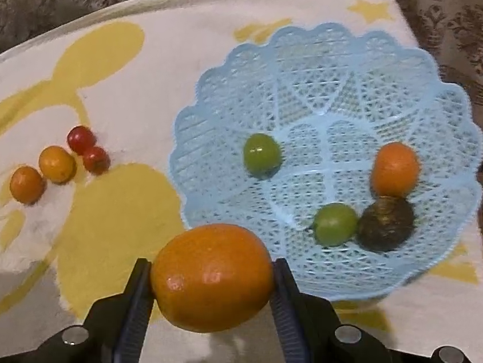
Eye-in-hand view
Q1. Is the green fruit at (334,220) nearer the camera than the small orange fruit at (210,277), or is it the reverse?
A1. the small orange fruit

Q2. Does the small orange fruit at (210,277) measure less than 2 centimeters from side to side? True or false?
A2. false

